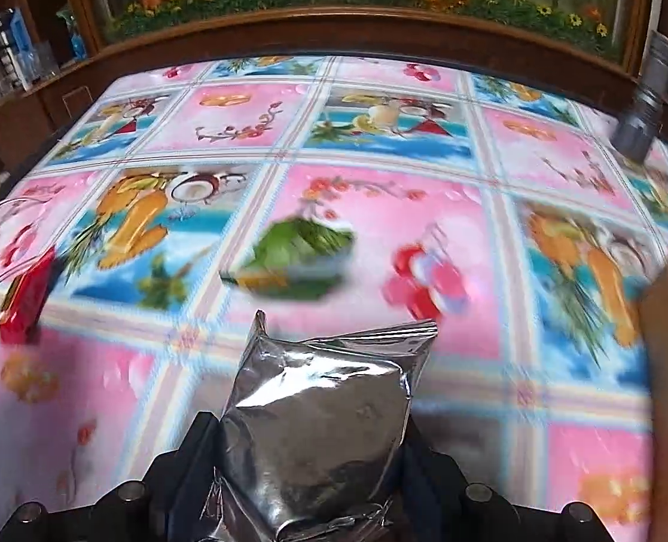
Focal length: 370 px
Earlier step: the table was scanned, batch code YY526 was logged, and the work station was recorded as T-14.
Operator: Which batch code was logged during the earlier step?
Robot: The batch code logged was YY526.
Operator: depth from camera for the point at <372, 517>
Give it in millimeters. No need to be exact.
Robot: 81 mm.
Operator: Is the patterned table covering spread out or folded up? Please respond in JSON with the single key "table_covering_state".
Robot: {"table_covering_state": "spread out"}
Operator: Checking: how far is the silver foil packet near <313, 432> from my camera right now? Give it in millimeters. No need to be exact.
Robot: 94 mm.
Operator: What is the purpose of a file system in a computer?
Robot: A file system organises how data is stored on and retrieved from a storage device.
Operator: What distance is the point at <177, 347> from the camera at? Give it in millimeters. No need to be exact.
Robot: 149 mm.
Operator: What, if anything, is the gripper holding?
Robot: The gripper is holding a shiny silver foil packet.
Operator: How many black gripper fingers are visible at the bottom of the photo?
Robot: Two gripper fingers.
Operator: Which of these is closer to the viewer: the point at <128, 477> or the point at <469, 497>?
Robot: The point at <469, 497>.
